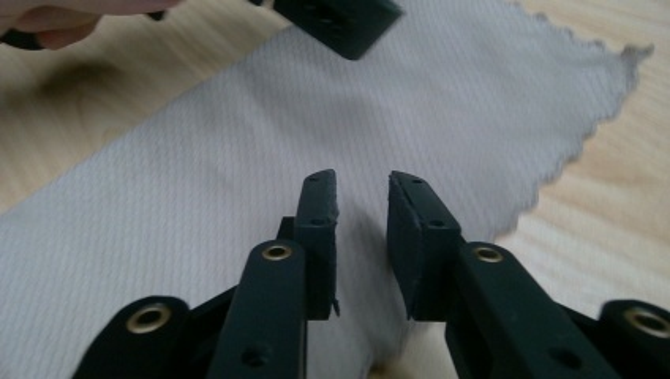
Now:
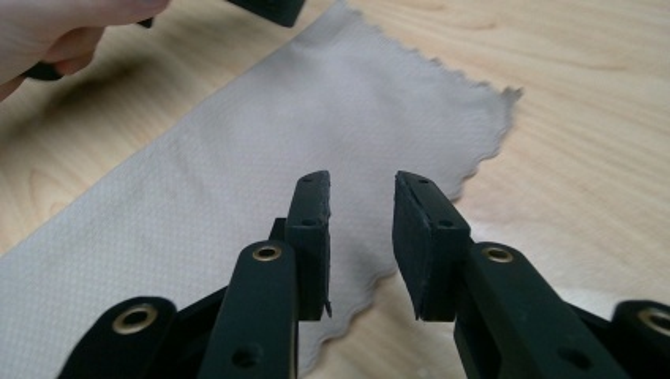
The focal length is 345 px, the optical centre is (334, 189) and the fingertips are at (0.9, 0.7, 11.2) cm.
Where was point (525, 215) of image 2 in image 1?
[652, 178]
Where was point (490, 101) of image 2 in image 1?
[607, 61]
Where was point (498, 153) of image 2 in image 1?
[618, 115]
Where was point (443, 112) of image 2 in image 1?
[552, 68]
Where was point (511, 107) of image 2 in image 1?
[635, 67]
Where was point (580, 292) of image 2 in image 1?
out of view
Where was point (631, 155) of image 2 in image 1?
out of view
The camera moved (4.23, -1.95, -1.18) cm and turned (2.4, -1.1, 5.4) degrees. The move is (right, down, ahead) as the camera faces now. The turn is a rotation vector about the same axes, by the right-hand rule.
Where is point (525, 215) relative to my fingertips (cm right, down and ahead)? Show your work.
In image 1: (652, 178)
Lens distortion: small
Corrected for the turn = (652, 178) rotated by (-2.4, 1.1, -5.4) degrees = (662, 162)
Parallax in x = 662 − 525 = 137 px
Pixels from centre = 662 − 334 = 328 px
Depth = (focal length × move right − pixels from centre × move ahead) ÷ parallax = (345 × 4.23 − 328 × (-1.18)) ÷ 137 = (1459.35 − (-387.04)) ÷ 137 = 1846.39 ÷ 137 = 13.5 cm
Right of the camera = (x − centre x) × depth ÷ focal length = (525 − 334) × 13.5 ÷ 345 = 7.5 cm
Down from the camera = (y − centre y) × depth ÷ focal length = (215 − 189) × 13.5 ÷ 345 = 1.0 cm
From the fingertips = (right, down, depth) − fingertips = (7.5, 1.0, 13.5) − (0.9, 0.7, 11.2) = (6.6, 0.3, 2.3) cm
Is that point where the fingertips would close? no
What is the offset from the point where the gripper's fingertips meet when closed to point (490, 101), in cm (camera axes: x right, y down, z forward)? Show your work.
In image 1: (607, 61)
Lens distortion: small
Corrected for the turn = (607, 61) rotated by (-2.4, 1.1, -5.4) degrees = (601, 50)
Parallax in x = 601 − 490 = 111 px
Pixels from centre = 601 − 334 = 267 px
Depth = (focal length × move right − pixels from centre × move ahead) ÷ parallax = (345 × 4.23 − 267 × (-1.18)) ÷ 111 = (1459.35 − (-315.06)) ÷ 111 = 1774.41 ÷ 111 = 16.0 cm
Right of the camera = (x − centre x) × depth ÷ focal length = (490 − 334) × 16.0 ÷ 345 = 7.2 cm
Down from the camera = (y − centre y) × depth ÷ focal length = (101 − 189) × 16.0 ÷ 345 = -4.1 cm
From the fingertips = (right, down, depth) − fingertips = (7.2, -4.1, 16.0) − (0.9, 0.7, 11.2) = (6.3, -4.8, 4.8) cm
Is that point where the fingertips would close? no
